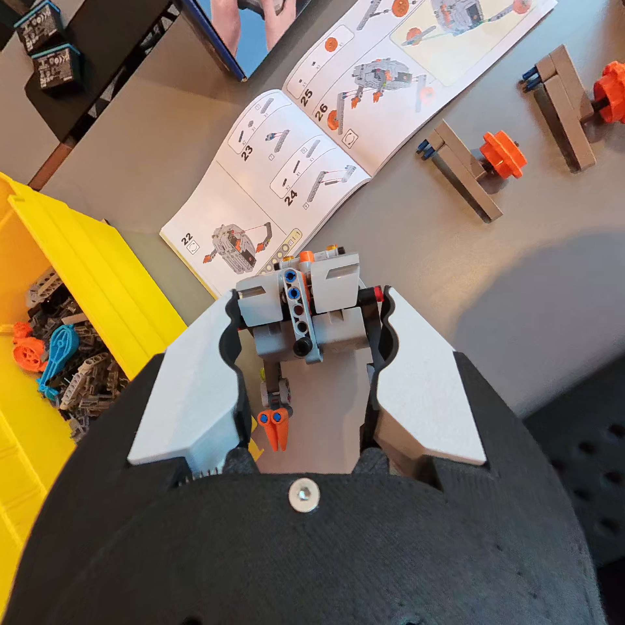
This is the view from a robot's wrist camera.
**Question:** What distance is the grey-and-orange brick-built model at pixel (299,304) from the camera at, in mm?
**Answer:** Close to 121 mm.

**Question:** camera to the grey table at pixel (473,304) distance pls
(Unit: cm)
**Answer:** It's about 21.3 cm away.

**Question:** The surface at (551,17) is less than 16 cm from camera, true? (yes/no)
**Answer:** No.

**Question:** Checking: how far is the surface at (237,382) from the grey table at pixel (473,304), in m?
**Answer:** 0.206 m or so.

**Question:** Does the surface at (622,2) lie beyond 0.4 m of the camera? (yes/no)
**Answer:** No.

